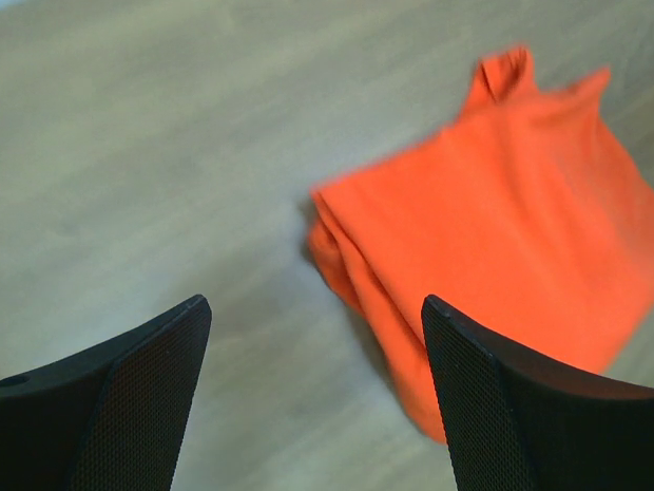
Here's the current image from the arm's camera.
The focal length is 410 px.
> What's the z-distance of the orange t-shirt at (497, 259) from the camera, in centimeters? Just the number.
26.9
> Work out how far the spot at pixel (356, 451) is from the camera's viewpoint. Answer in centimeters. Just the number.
25.7
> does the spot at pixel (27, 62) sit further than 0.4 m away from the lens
No.
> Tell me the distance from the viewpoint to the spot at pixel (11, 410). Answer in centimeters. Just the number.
5.9
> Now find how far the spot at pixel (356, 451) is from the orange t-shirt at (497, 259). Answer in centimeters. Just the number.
15.3
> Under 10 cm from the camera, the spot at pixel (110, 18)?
No.
